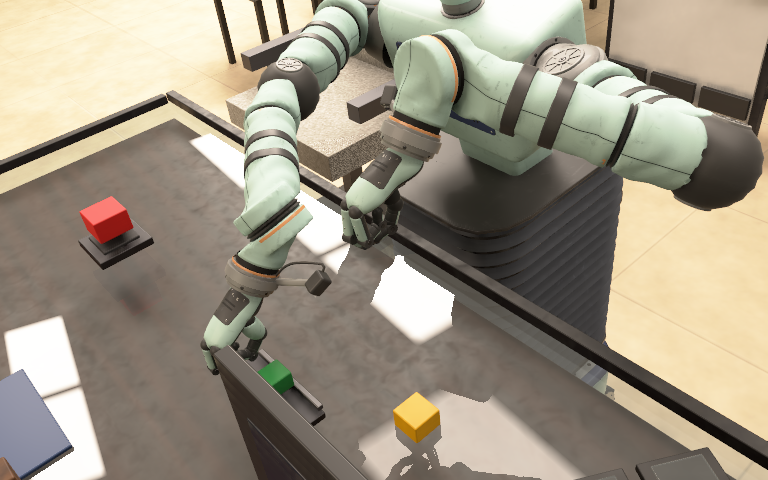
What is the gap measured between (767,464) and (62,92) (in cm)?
376.2

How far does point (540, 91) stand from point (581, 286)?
852 millimetres

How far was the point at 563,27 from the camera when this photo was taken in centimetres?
100.4

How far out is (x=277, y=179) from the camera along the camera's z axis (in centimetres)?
82.4

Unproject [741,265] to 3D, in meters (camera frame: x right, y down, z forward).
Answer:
(1.104, 0.079, 2.176)

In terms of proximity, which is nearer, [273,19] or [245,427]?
[245,427]

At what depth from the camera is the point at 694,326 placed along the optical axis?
200.0 cm

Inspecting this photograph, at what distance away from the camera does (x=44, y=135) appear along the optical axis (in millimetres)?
3334

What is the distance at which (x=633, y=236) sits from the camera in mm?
2334

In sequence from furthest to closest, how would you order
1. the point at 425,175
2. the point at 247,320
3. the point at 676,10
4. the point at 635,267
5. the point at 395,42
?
the point at 676,10 → the point at 635,267 → the point at 425,175 → the point at 395,42 → the point at 247,320

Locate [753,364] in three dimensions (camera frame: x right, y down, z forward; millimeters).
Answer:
(984, 332, 1875)

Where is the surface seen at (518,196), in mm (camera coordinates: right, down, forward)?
(232, -75, 1216)

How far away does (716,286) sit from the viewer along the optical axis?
2.12 m

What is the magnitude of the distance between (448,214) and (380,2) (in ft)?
1.22

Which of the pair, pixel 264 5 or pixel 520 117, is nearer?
pixel 520 117

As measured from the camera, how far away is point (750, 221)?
2.33 metres

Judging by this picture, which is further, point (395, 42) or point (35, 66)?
point (35, 66)

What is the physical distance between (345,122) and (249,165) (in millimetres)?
1145

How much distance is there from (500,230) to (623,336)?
101.2cm

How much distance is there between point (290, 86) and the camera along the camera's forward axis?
0.98m

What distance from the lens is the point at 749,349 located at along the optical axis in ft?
6.29

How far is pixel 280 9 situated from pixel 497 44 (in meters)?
3.07

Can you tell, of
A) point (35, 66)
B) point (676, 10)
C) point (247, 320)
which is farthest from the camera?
point (35, 66)
